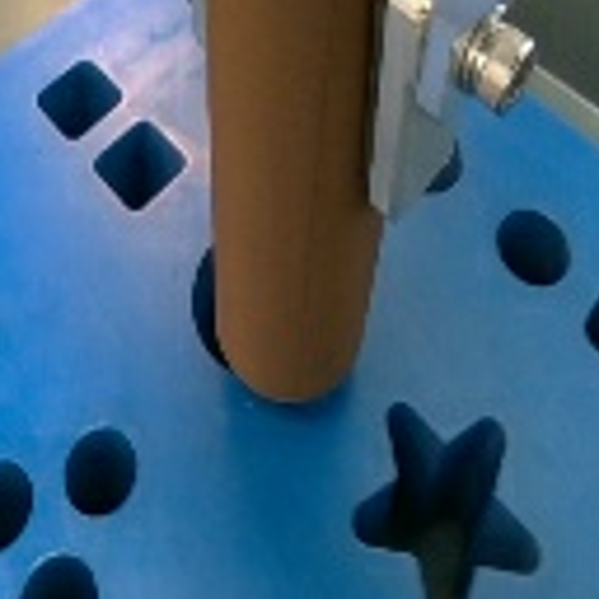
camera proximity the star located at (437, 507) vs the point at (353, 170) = the point at (353, 170)
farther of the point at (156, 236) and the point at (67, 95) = the point at (67, 95)
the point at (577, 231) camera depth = 226 mm
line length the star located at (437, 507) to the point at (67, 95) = 162 mm
